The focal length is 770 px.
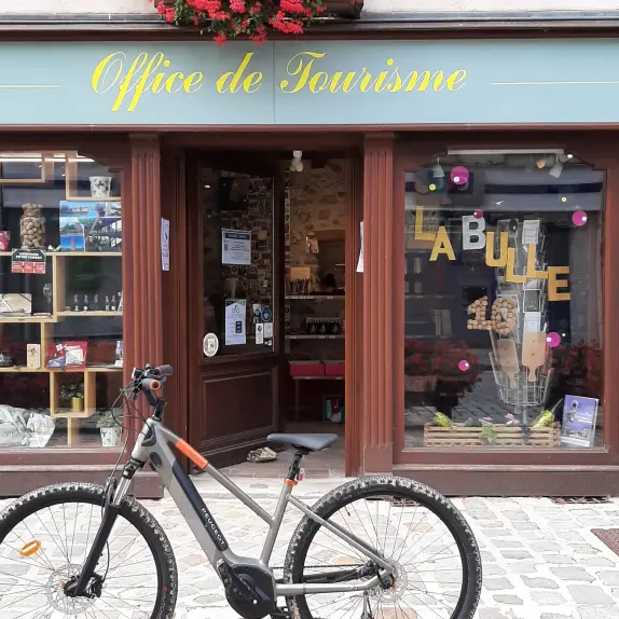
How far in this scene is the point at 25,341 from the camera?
245 inches

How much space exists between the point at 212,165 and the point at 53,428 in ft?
8.66

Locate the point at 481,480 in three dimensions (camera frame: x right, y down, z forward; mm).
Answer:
(1349, 1343, 6079)

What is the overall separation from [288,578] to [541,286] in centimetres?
383

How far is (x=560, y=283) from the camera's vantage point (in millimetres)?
6377

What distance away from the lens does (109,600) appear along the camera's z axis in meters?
3.50

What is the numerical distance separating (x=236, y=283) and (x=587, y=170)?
10.3ft

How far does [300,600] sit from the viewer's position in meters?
3.46

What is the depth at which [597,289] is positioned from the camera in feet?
20.5

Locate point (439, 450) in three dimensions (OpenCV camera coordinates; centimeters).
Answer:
(104, 113, 618)

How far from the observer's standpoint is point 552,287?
6394 millimetres

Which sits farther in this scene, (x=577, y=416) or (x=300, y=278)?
(x=300, y=278)

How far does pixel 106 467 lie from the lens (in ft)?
19.4

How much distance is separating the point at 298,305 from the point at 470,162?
398cm

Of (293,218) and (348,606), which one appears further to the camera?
(293,218)

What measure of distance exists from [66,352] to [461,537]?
3.91 meters

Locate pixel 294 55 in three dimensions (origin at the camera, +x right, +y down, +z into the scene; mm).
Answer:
(-111, -1905, 5740)

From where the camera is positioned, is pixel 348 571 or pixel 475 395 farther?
pixel 475 395

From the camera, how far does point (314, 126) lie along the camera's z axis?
582 cm

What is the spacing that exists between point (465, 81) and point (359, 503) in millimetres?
3638

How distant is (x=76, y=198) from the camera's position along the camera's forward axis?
6.12m

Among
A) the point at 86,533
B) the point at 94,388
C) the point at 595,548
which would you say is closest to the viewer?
the point at 86,533

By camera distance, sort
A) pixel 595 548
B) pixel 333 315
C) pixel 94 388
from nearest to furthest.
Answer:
pixel 595 548 < pixel 94 388 < pixel 333 315
